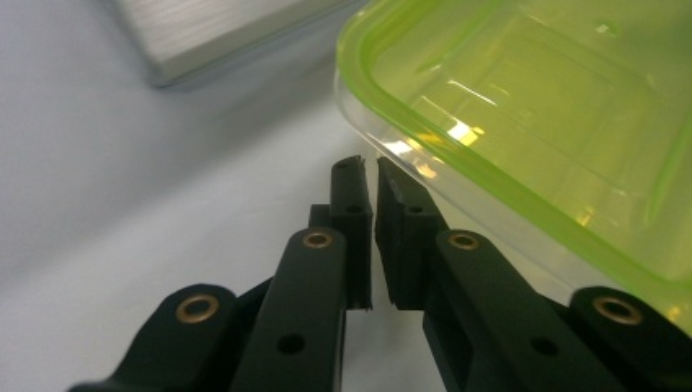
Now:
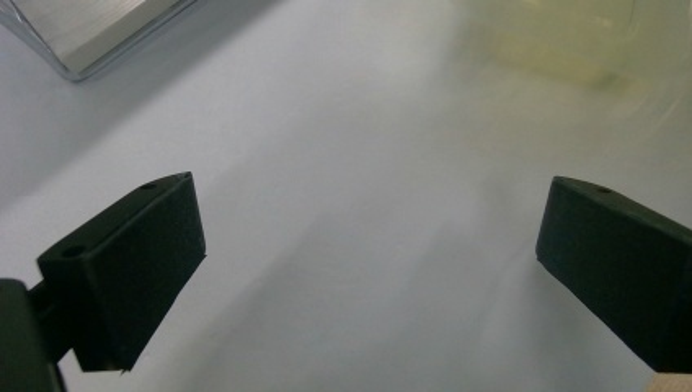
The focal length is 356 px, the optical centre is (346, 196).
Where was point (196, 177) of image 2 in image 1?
hidden
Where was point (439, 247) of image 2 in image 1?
out of view
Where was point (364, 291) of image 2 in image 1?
out of view
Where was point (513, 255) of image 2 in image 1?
out of view
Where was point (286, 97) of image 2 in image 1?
[433, 175]
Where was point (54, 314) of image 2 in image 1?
on the gripper
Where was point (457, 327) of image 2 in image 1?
out of view
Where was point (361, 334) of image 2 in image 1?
out of view
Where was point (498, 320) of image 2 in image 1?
out of view
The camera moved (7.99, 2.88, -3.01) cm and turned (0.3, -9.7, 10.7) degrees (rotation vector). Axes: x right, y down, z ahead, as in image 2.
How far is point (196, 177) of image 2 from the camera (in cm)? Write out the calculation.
Same point in image 1: hidden, so can't triangulate
Depth ≈ 14.7 cm
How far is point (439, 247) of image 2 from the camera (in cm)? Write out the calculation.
Same point in image 1: out of view, so can't triangulate
Depth ≈ 12.1 cm
